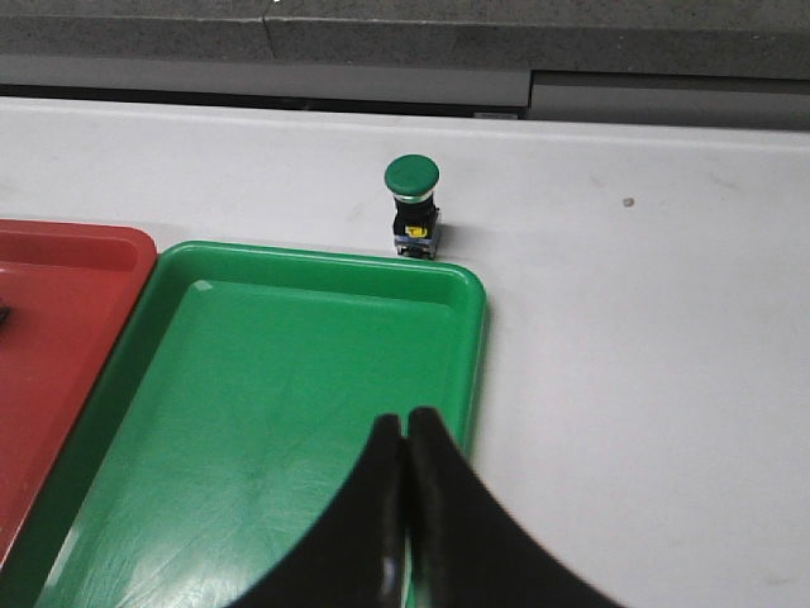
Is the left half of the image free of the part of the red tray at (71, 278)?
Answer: No.
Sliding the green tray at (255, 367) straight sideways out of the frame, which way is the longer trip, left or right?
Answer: Right.
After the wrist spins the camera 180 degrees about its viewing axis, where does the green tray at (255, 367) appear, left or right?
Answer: Right.
